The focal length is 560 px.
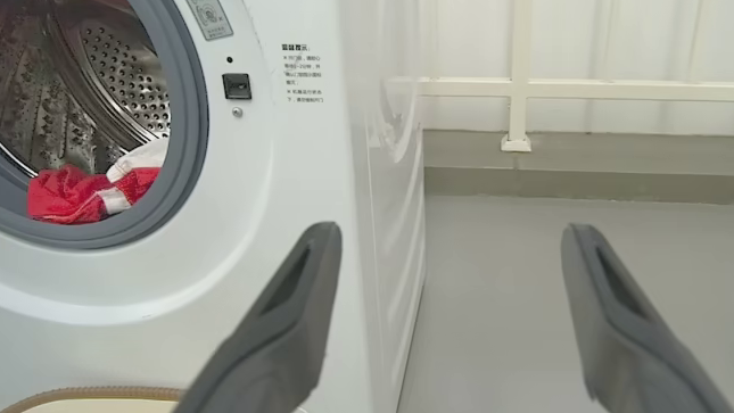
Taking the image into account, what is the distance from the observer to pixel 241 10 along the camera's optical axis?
16.96 inches

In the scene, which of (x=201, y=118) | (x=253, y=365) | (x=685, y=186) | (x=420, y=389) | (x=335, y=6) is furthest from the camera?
(x=685, y=186)

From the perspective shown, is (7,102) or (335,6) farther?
(7,102)

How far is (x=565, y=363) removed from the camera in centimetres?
78.7

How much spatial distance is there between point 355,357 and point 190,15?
341 millimetres

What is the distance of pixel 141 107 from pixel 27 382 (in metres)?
0.386

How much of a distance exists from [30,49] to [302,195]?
0.516 m

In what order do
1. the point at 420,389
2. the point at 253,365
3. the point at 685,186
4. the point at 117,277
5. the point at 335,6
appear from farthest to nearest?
1. the point at 685,186
2. the point at 420,389
3. the point at 117,277
4. the point at 335,6
5. the point at 253,365

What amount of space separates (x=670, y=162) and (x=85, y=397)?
3.827 ft

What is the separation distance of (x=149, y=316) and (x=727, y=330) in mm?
794

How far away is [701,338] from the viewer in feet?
2.636

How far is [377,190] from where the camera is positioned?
0.547m

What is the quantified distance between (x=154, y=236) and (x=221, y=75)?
18.7 centimetres

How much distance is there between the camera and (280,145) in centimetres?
46.3

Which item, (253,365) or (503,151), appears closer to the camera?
(253,365)

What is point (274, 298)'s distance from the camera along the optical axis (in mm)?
87

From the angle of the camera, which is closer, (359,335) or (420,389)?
(359,335)

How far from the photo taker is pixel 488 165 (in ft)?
4.036

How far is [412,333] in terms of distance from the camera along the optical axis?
87.1 centimetres

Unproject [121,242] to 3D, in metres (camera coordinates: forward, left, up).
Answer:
(0.575, 0.236, -0.033)

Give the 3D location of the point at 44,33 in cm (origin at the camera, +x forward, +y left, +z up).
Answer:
(78.7, 43.9, 23.8)

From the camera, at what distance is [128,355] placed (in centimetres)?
61.9

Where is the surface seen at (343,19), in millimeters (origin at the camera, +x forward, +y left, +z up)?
(407, 18, 139)
